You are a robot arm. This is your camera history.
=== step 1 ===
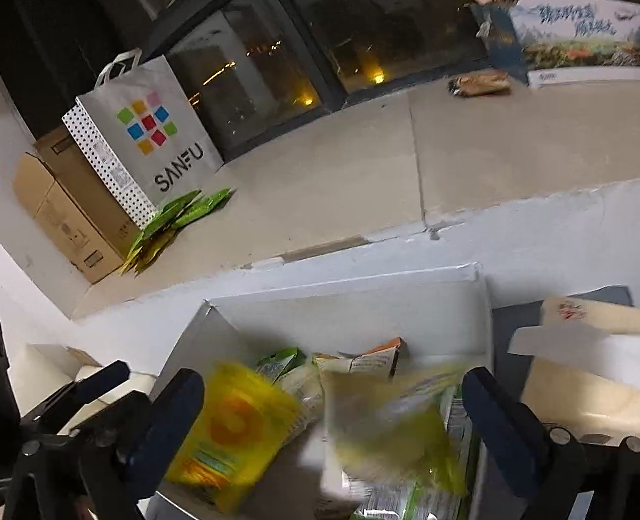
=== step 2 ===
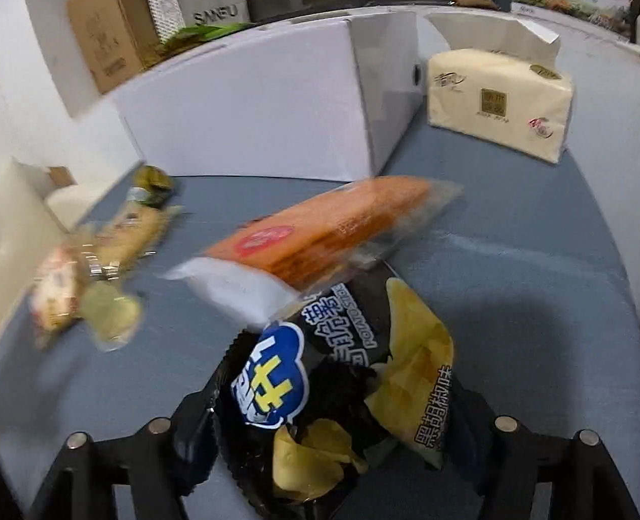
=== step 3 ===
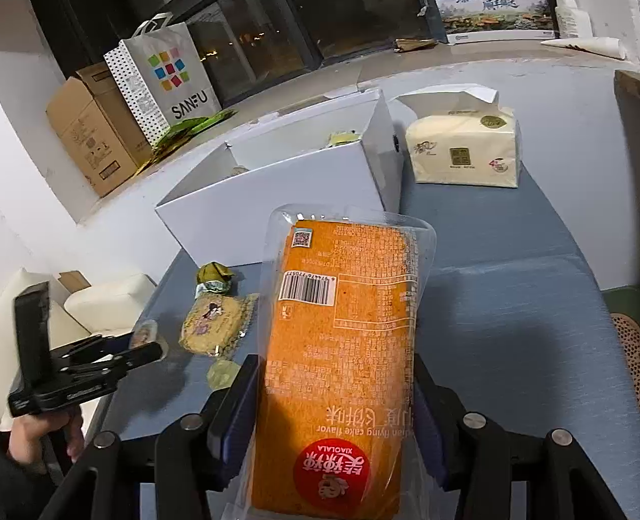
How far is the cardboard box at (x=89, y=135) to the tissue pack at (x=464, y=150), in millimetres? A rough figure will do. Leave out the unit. 963
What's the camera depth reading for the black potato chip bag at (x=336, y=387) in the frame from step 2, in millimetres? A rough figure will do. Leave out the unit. 78
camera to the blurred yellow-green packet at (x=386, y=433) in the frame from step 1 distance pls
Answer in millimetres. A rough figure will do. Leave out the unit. 180
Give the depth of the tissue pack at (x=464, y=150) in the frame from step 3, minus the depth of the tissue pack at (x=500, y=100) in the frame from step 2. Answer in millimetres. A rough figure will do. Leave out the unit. 106
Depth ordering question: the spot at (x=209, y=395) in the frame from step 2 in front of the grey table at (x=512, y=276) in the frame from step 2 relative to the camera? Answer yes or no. Yes.
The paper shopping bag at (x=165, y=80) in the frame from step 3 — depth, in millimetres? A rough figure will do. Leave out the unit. 755
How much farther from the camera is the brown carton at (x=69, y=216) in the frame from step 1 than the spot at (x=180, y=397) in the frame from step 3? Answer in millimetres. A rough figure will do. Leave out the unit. 282
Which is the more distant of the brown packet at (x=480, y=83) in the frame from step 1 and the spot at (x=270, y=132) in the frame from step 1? spot at (x=270, y=132) in the frame from step 1
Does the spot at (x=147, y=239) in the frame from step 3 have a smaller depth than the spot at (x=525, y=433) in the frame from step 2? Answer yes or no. No.
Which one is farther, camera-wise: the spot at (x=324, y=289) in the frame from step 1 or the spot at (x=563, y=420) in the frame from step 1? spot at (x=324, y=289) in the frame from step 1
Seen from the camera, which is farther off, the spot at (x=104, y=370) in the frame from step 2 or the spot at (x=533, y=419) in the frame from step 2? spot at (x=104, y=370) in the frame from step 2
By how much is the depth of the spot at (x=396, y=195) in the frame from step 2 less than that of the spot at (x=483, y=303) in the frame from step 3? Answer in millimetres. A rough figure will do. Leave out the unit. 73
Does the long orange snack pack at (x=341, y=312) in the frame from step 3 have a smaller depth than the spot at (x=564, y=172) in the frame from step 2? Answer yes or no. Yes.
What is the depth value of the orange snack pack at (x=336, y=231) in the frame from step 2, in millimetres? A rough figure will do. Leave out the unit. 121
